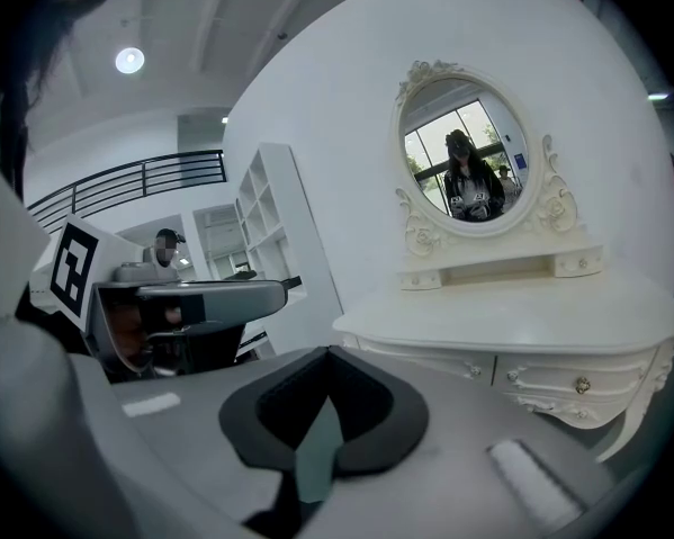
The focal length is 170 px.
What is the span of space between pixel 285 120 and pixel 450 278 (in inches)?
62.89

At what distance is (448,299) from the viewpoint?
0.490 meters

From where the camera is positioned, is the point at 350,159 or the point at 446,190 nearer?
the point at 446,190

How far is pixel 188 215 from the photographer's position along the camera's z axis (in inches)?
87.34

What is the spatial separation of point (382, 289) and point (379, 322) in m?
0.296

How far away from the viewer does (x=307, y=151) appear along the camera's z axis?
1.034 m

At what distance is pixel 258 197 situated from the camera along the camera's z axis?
121.4 centimetres

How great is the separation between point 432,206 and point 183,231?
11.029ft

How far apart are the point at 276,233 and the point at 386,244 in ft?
2.839

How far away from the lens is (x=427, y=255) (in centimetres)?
67.9

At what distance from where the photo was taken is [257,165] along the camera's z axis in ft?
3.802

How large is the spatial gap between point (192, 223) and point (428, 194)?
3.294 metres

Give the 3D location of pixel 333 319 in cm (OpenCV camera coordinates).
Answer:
(-2.4, 38.1, 127.8)

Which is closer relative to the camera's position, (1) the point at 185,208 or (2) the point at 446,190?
(2) the point at 446,190

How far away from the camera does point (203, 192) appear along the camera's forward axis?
7.790ft

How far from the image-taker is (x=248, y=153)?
5.735ft

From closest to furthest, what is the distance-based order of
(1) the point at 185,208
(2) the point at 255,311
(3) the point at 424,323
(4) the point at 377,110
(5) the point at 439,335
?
1. (2) the point at 255,311
2. (5) the point at 439,335
3. (3) the point at 424,323
4. (4) the point at 377,110
5. (1) the point at 185,208

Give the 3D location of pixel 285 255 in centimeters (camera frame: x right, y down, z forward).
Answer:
(-55.8, -14.5, 177.0)

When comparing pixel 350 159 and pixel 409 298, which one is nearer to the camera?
pixel 409 298

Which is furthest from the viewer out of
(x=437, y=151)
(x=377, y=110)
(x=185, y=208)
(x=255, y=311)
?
(x=185, y=208)

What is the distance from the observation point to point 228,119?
6.559 feet

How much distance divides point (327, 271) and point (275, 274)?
0.727 m

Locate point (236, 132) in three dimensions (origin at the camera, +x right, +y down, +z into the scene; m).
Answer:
(-1.485, -2.064, 1.867)
